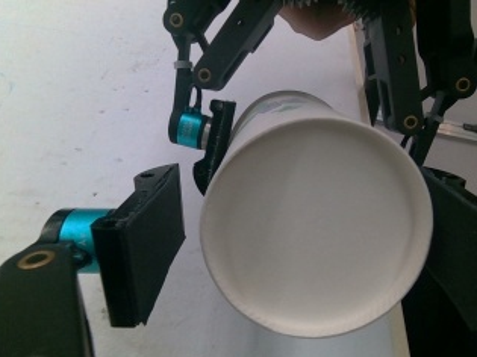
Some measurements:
Input: Would the white paper cup at (317, 215) make it through a 0.03 m-wide passage? True or false?
Output: false
Input: Can you tell how far the white paper cup at (317, 215) is from the camera? Reply in plain English.
Output: Seen from the camera, the white paper cup at (317, 215) lies at a depth of 0.077 m.
